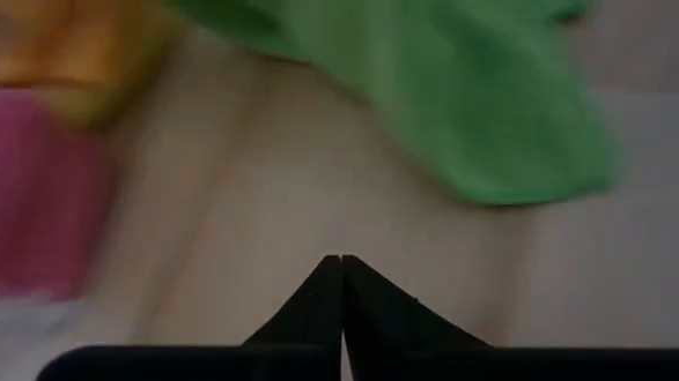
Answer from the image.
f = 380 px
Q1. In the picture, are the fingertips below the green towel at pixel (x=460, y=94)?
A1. Yes.

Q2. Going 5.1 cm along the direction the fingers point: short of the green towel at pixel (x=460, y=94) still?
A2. no

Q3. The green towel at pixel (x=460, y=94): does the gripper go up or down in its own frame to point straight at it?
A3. Move the gripper up.

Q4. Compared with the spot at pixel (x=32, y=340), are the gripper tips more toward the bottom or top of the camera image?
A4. The gripper tips are nearer the top of the camera image than the spot at pixel (x=32, y=340).

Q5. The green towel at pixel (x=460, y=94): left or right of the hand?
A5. Right, no doubt.

